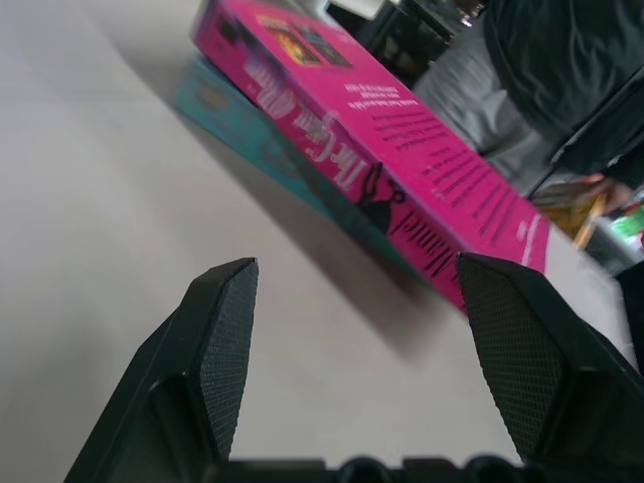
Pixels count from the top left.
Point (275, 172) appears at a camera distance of 23.2 cm.
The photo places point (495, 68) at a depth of 73.8 cm.
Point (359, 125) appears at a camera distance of 20.3 cm.
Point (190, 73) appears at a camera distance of 21.5 cm.
